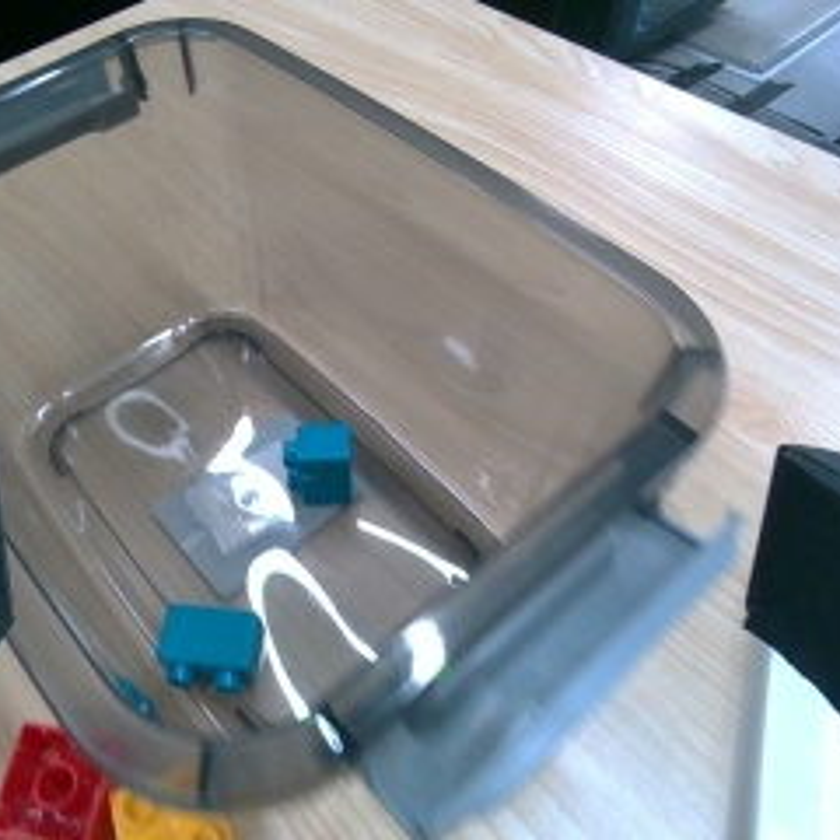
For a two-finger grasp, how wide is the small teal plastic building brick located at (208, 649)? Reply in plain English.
The real width of the small teal plastic building brick located at (208, 649) is roughly 22 millimeters.

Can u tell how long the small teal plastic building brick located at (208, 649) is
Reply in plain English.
Along its longest axis, the small teal plastic building brick located at (208, 649) measures 34 millimeters.

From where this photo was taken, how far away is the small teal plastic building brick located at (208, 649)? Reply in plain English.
The distance between the lens and the small teal plastic building brick located at (208, 649) is 246 millimeters.

